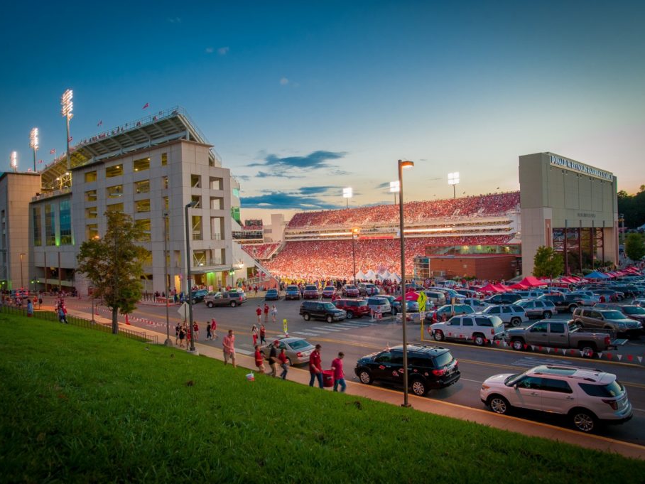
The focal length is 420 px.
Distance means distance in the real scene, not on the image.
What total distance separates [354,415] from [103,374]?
7.18 meters

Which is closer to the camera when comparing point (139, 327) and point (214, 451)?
point (214, 451)

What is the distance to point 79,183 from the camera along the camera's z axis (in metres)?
65.9

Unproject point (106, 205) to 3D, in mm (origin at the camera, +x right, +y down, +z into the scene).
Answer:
(-32400, -5425, 62081)

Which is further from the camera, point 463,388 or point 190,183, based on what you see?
point 190,183

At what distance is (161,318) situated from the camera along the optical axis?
37.8m

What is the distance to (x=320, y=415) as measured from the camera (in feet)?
32.1

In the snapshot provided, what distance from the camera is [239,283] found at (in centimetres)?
6030

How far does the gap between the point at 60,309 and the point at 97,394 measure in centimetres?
2458

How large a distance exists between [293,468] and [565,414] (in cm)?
898

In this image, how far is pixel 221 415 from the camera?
29.5 feet

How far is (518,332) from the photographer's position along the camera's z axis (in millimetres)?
22148

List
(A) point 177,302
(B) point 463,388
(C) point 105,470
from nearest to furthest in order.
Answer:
1. (C) point 105,470
2. (B) point 463,388
3. (A) point 177,302

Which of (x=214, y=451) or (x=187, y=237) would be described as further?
(x=187, y=237)

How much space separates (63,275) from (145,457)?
78682 millimetres

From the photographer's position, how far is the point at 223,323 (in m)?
33.3

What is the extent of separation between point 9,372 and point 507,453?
37.6 feet

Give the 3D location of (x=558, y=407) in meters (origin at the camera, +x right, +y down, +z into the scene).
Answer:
(6.64, 4.66, 11.97)

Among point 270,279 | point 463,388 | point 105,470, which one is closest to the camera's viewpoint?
point 105,470

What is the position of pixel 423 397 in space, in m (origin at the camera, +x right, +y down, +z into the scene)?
(3.59, 5.54, 15.02)

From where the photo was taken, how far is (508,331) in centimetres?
2251

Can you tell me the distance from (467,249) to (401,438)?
66.2m

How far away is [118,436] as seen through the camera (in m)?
6.82
